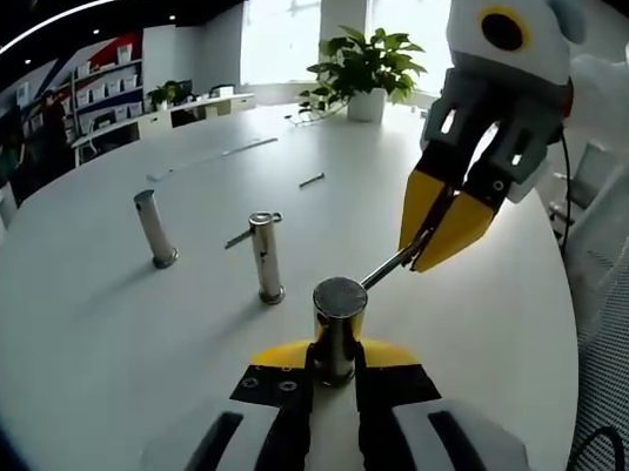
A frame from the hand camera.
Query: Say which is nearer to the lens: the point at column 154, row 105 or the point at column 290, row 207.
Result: point at column 290, row 207
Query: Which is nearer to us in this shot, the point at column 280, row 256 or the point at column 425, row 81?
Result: point at column 280, row 256
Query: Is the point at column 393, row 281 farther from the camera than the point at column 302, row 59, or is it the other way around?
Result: point at column 302, row 59
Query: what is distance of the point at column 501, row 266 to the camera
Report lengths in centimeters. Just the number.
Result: 18.9
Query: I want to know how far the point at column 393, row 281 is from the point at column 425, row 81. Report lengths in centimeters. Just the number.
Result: 253.3
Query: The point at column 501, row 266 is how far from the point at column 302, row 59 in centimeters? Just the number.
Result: 344.7
